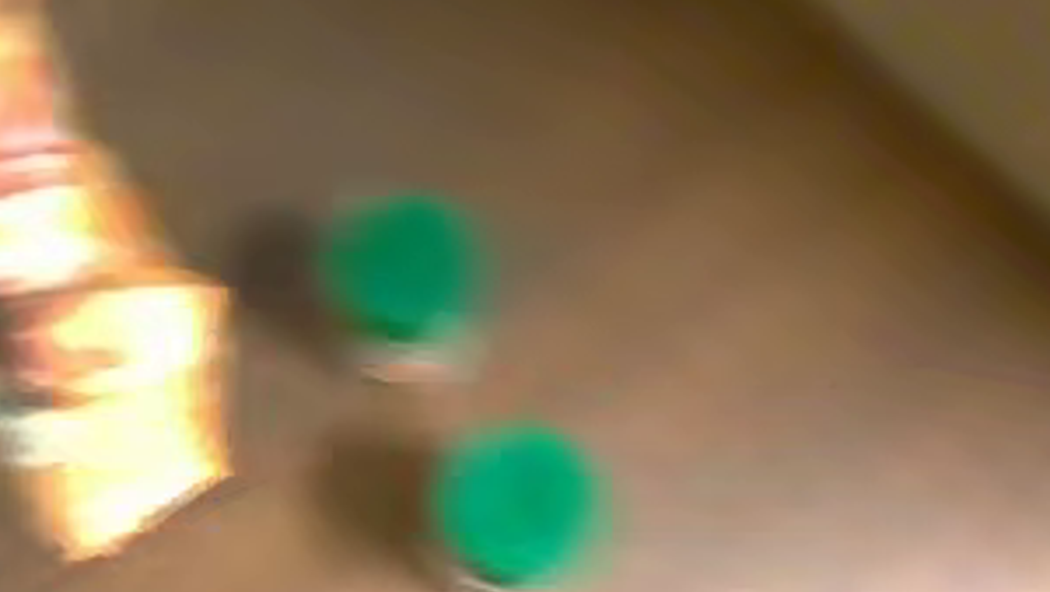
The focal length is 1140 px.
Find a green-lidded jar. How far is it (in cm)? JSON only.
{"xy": [516, 502], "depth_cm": 45.8}
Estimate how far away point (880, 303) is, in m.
0.59
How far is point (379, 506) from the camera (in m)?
0.54
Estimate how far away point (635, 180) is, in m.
0.61
